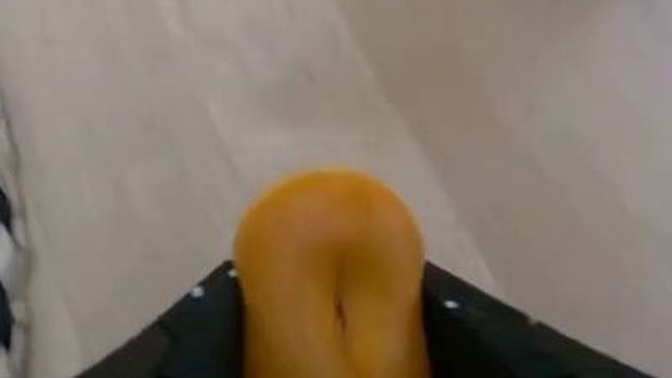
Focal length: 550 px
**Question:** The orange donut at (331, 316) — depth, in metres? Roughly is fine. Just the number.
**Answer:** 0.09

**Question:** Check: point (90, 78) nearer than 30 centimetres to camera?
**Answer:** yes

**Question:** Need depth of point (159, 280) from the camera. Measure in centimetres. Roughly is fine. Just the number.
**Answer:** 12

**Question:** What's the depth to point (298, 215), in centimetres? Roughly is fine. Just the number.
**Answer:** 9

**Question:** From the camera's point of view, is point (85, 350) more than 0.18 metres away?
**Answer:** no

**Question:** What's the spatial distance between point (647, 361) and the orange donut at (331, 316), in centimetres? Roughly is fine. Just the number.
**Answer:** 10

